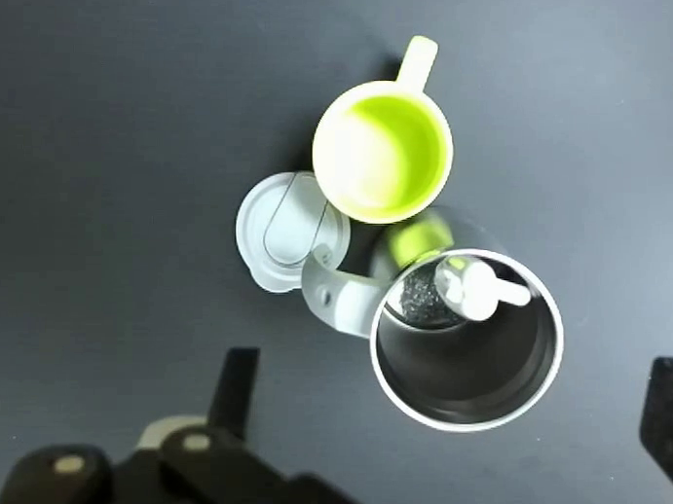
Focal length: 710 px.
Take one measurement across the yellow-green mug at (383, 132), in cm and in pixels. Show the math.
Physical span ≈ 8.4 cm
Opposite edges: (312, 144), (447, 122)
Apparent span = √((447 − 312)² + (144 − 122)²) = 137 px
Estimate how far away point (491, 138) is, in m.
0.52
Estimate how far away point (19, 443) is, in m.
0.60
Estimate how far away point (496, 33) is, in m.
0.51
